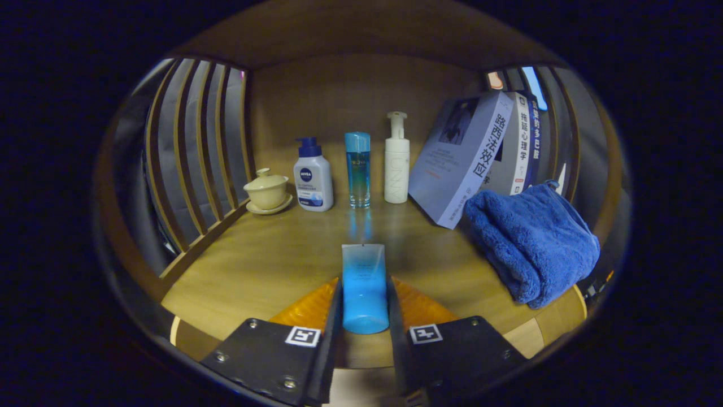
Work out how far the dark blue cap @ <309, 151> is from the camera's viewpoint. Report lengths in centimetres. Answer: 25.7 cm
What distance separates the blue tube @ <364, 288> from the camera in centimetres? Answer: 12.0 cm
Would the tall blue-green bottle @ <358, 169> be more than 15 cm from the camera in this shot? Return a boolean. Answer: true
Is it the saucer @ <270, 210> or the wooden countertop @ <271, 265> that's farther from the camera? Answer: the saucer
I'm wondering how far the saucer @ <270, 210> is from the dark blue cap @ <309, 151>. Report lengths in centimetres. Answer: 13.0 cm
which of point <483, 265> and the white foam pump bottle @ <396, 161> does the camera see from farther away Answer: the white foam pump bottle @ <396, 161>
